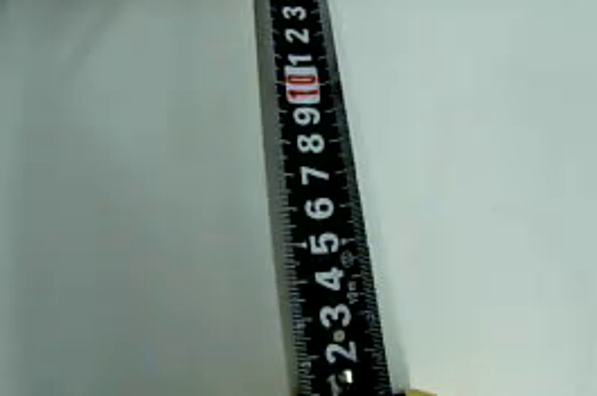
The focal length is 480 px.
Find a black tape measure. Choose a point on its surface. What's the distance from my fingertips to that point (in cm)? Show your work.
Where the fingertips would meet: at (367, 374), depth ≈ 12.5 cm
Black tape measure: at (325, 262), depth ≈ 12.2 cm
Forward = object depth - fingertip depth = 12.2 - 12.5 = -0.3 cm
Right of the fingertips ≈ -1.1 cm
Down from the fingertips ≈ -3.4 cm
Straight-line distance = √(forward² + right² + down²) = √((-0.3)² + (-1.1)² + (-3.4)²) = 3.6 cm
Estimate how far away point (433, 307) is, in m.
0.132
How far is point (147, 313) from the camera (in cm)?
13.1
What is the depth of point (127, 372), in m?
0.125
